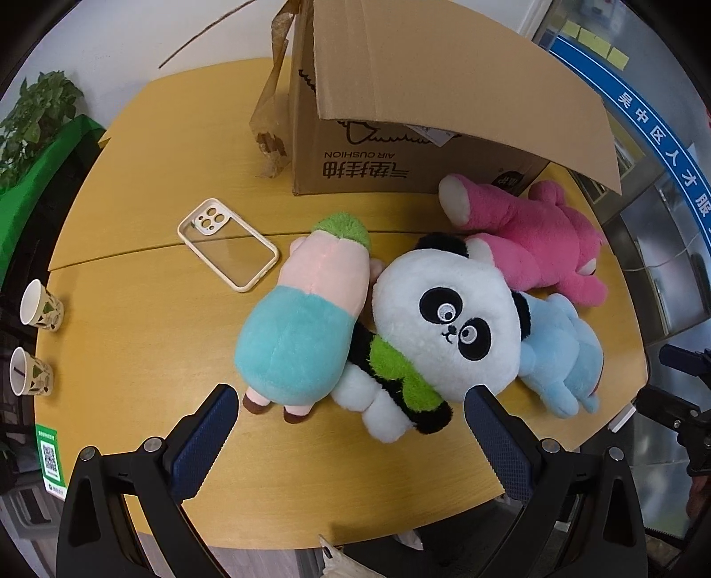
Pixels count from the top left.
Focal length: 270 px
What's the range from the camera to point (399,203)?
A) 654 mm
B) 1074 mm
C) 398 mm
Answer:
C
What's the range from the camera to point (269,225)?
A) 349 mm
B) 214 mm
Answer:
A
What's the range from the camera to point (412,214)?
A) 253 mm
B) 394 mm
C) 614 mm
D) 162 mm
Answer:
B
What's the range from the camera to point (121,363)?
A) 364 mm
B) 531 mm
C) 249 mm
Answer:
C
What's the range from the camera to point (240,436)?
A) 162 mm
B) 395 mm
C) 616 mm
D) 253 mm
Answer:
D
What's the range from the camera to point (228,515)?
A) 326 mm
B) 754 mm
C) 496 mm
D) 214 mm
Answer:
D
